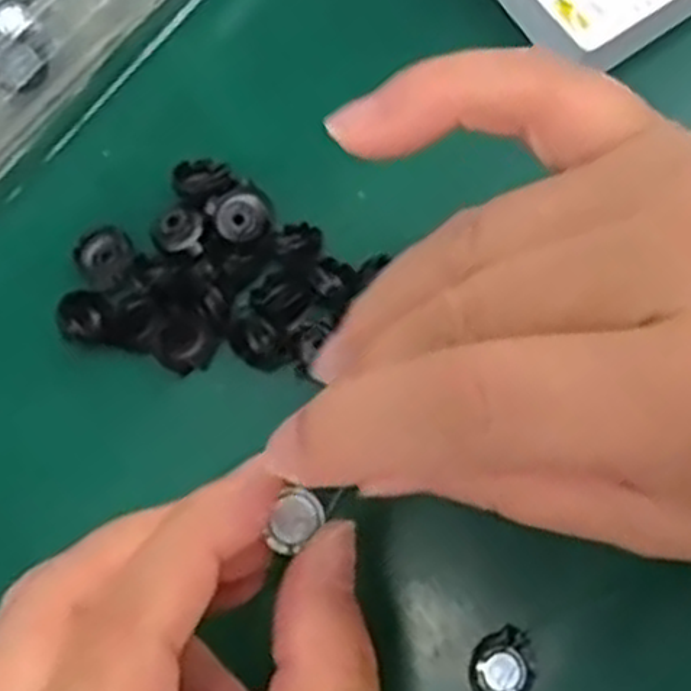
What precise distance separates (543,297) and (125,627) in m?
0.084

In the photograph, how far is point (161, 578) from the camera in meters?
0.174

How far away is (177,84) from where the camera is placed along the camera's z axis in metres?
0.308

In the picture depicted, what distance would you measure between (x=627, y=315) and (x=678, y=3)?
0.171 meters

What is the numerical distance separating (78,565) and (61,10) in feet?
0.585

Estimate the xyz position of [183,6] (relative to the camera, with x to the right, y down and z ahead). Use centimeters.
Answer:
(-4.9, -10.6, 31.0)

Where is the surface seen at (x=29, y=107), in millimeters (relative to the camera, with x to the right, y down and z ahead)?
(-91, -71, 302)

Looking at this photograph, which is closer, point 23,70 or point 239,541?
point 239,541

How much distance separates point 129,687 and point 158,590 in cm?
1.6

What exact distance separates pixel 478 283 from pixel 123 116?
0.179 m

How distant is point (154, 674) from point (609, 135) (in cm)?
11.5

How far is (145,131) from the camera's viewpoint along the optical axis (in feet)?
0.997

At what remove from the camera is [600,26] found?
0.940ft

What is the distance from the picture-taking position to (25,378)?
11.44 inches

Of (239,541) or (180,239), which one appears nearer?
(239,541)

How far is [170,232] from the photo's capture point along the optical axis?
0.284 metres

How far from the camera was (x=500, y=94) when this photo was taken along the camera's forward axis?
0.166m

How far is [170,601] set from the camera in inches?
6.79

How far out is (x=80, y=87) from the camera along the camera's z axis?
0.304 m

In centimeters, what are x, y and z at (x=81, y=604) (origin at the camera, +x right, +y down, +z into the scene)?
(-4.4, 4.3, 18.1)
